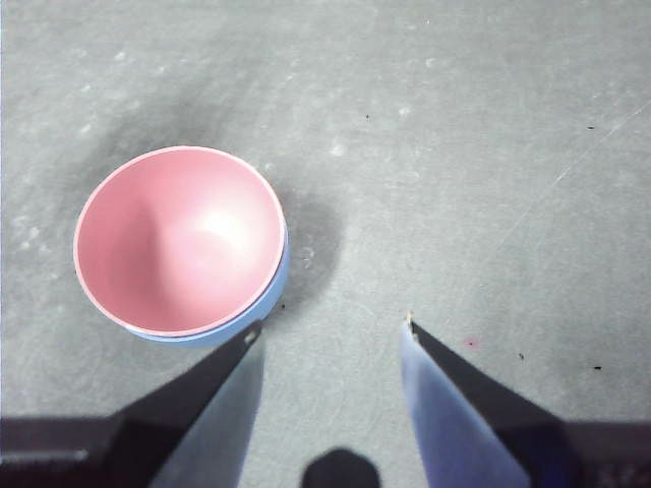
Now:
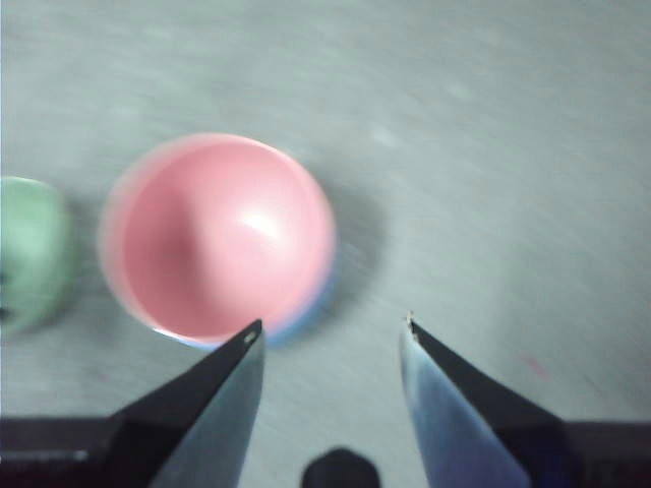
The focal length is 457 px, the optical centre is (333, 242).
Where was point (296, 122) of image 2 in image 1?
[254, 137]
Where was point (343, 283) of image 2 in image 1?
[299, 281]
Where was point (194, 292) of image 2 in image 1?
[156, 292]
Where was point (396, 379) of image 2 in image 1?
[349, 366]
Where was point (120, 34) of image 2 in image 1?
[82, 56]
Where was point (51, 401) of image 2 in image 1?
[11, 406]
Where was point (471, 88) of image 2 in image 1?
[413, 107]
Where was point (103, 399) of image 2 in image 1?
[64, 401]
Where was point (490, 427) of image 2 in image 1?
on the gripper
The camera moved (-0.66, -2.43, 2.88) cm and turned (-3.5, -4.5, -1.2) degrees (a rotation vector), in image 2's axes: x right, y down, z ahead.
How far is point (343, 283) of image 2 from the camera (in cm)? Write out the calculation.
Same point in image 1: (299, 281)
Lens distortion: small
Corrected for the turn = (299, 281) rotated by (3.5, 4.5, 1.2) degrees = (335, 253)
Parallax in y = 253 - 283 = -30 px
Pixels from centre = 253 - 242 = 11 px
Depth = (focal length · move down - pixels from centre · move ahead) / parallax = (457 · (-2.43) - 11 · 2.88) / (-30) = (-1110.51 - 31.68) / (-30) = -1142.19 / (-30) = 38.1 cm
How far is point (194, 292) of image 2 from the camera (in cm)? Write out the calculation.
Same point in image 1: (156, 292)
Lens distortion: small
Corrected for the turn = (156, 292) rotated by (3.5, 4.5, 1.2) degrees = (196, 260)
Parallax in y = 260 - 292 = -32 px
Pixels from centre = 260 - 242 = 18 px
Depth = (focal length · move down - pixels from centre · move ahead) / parallax = (457 · (-2.43) - 18 · 2.88) / (-32) = (-1110.51 - 51.84) / (-32) = -1162.35 / (-32) = 36.3 cm
